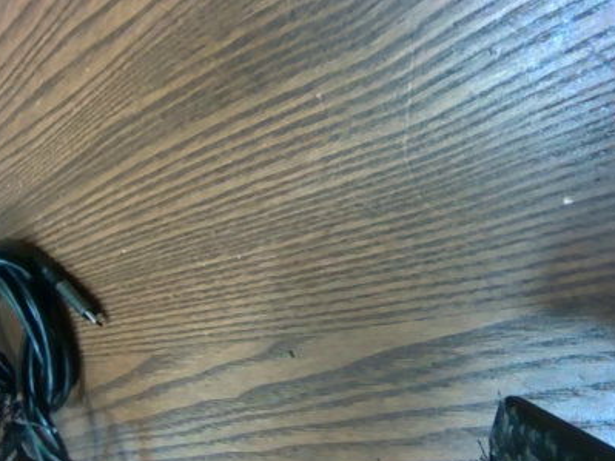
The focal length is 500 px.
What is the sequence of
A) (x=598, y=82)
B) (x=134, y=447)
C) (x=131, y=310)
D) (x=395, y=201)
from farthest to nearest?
1. (x=134, y=447)
2. (x=131, y=310)
3. (x=395, y=201)
4. (x=598, y=82)

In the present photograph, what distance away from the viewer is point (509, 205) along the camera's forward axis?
0.118 metres

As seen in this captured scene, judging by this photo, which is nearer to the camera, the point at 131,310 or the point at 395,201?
the point at 395,201

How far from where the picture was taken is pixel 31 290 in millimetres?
231

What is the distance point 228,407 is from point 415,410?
0.077m

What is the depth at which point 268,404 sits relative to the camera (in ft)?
0.582

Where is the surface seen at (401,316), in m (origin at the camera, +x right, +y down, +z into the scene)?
(0.025, 0.024, 0.140)

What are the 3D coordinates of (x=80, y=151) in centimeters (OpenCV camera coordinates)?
(-9.4, -3.3, 19.8)

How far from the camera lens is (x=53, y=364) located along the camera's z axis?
0.233m

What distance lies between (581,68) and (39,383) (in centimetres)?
25.5

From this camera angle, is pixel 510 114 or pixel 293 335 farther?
pixel 293 335

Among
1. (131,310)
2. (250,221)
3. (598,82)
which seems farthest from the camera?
(131,310)

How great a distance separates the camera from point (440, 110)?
0.121 metres

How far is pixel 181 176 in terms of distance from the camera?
17.1cm

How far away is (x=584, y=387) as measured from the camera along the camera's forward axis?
0.394 ft

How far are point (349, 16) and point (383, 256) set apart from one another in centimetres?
6.2

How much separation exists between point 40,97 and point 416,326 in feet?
0.586

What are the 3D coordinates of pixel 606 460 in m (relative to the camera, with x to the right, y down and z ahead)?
(0.041, 0.032, 0.073)

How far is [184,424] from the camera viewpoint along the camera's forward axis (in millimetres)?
209

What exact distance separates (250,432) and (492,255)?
0.377 feet

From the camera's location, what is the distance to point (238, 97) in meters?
0.150

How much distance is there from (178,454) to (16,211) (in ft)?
0.477
